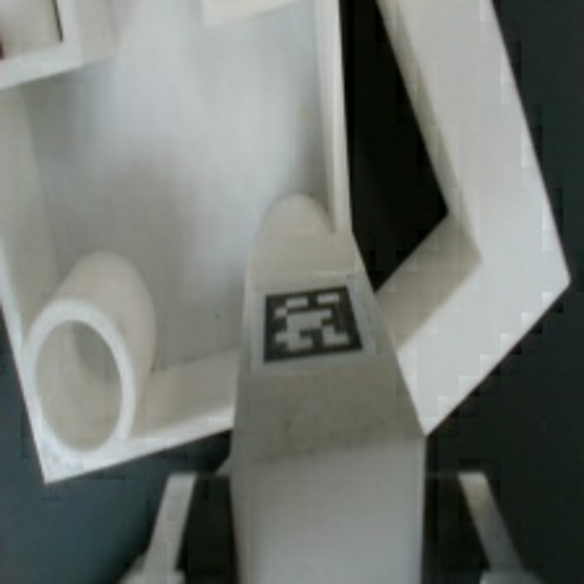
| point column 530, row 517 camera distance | 17.5 cm |
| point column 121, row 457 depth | 13.7 cm |
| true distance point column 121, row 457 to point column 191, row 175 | 5.8 cm |
